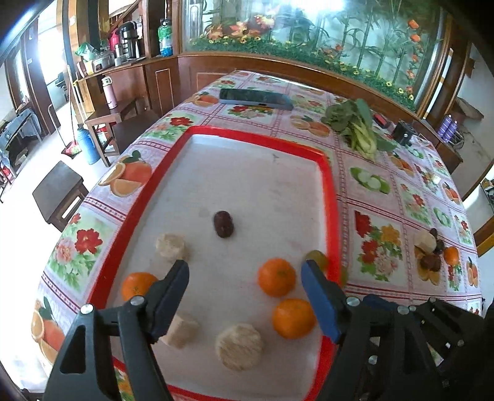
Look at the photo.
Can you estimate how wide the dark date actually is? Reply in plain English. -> 1.9 centimetres
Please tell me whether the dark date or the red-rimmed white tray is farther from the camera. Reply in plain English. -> The farther one is the red-rimmed white tray.
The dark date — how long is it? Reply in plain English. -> Looks like 2.8 centimetres.
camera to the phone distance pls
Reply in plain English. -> Somewhere near 36.4 centimetres.
